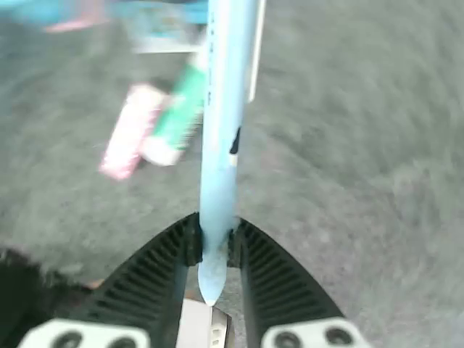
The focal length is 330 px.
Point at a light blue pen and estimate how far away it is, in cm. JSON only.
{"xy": [216, 217], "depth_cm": 12.3}
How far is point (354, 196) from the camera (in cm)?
21.9
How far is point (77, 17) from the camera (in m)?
0.175
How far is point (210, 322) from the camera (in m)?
0.245
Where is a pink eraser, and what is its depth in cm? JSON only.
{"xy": [142, 106], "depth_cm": 18.0}
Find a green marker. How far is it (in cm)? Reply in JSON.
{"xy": [163, 146], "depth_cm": 18.8}
